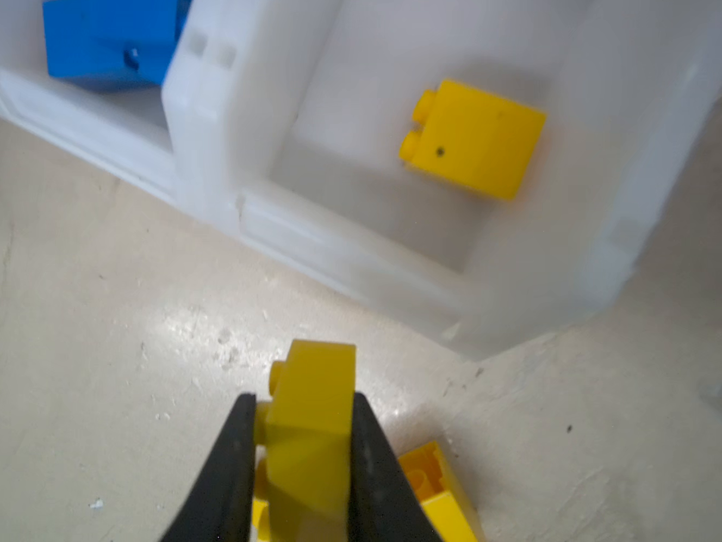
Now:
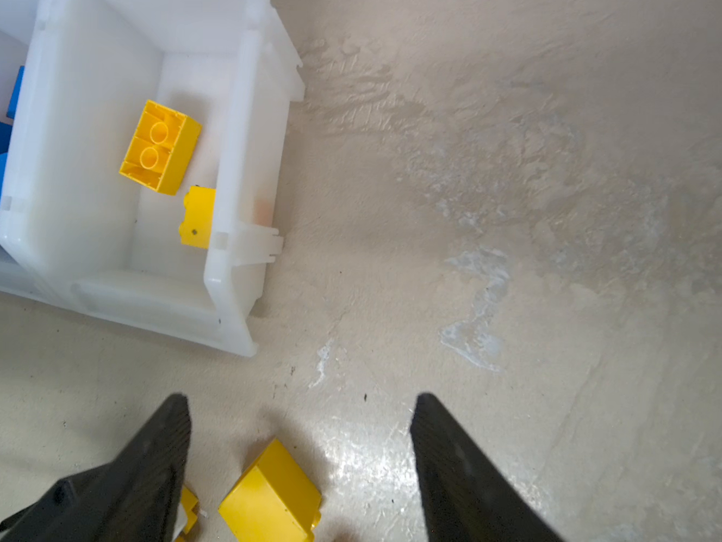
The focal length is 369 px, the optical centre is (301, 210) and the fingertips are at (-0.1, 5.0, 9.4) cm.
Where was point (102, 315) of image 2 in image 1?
[250, 241]
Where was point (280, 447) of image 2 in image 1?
[440, 452]
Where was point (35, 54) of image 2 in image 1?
out of view
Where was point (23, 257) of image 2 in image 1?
[200, 142]
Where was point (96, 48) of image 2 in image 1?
out of view
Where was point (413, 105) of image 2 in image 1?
out of view
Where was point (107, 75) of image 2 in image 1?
out of view
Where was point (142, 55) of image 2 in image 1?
out of view
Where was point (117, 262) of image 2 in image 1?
[269, 169]
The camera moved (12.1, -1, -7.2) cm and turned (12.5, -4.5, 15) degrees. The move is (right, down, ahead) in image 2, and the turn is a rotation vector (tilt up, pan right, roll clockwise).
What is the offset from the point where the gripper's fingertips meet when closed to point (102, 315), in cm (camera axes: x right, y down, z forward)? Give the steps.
Match in image 1: (250, 241)
Lens distortion: small
Without the rotation = (250, 241) rotated by (-12.5, 4.5, -15) degrees = (298, 333)
Disparity in x = 298 - 102 = 196 px
Pixels from centre = 298 - 301 = -3 px
Depth = (focal length * move right - pixels from centre * move ahead) / disparity = (369 * 12.1 - (-3) * (-7.2)) / 196 = (4464.9 - 21.6) / 196 = 4443.3 / 196 = 22.7 cm
Right of the camera: about -12.3 cm
Down from the camera: about 6.1 cm
From the fingertips = (right, down, depth) - fingertips = (-12.3, 6.1, 22.7) - (-0.1, 5.0, 9.4) = (-12.2, 1.1, 13.3) cm
Between the fingers? no
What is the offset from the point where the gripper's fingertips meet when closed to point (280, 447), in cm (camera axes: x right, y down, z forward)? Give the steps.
Match in image 1: (440, 452)
Lens distortion: small
Without the rotation = (440, 452) rotated by (-12.5, 4.5, -15) degrees = (589, 540)
Disparity in x = 589 - 280 = 309 px
Pixels from centre = 589 - 301 = 288 px
Depth = (focal length * move right - pixels from centre * move ahead) / disparity = (369 * 12.1 - 288 * (-7.2)) / 309 = (4464.9 - (-2073.6)) / 309 = 6538.5 / 309 = 21.2 cm
Right of the camera: about -1.2 cm
Down from the camera: about 12.8 cm
From the fingertips = (right, down, depth) - fingertips = (-1.2, 12.8, 21.2) - (-0.1, 5.0, 9.4) = (-1.1, 7.8, 11.8) cm
Between the fingers? no
